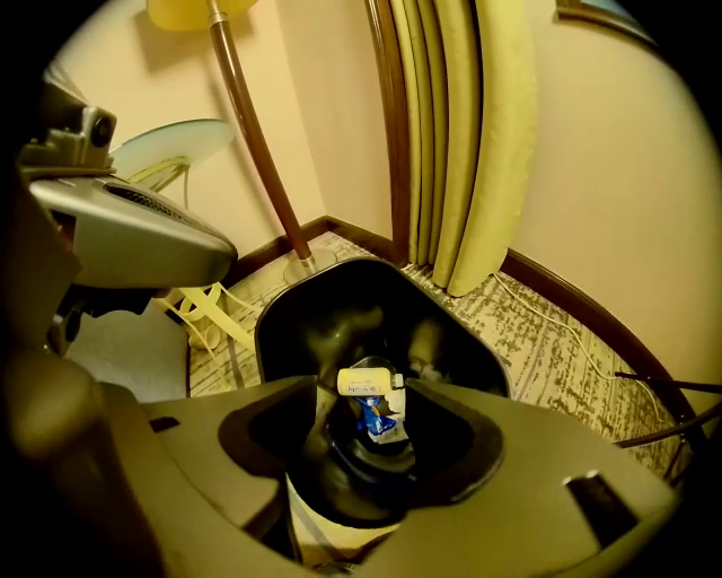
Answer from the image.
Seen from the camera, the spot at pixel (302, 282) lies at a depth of 24.2 centimeters.
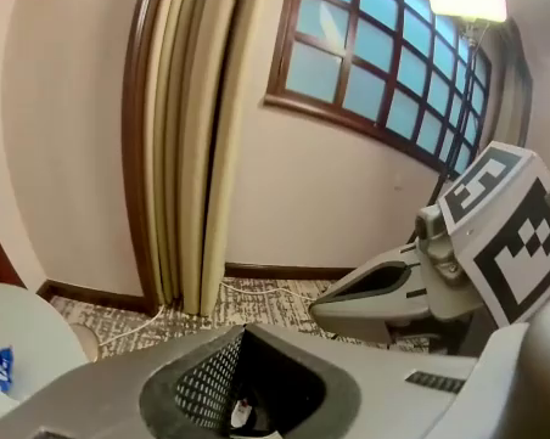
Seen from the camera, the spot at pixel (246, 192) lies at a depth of 84.1 centimeters.
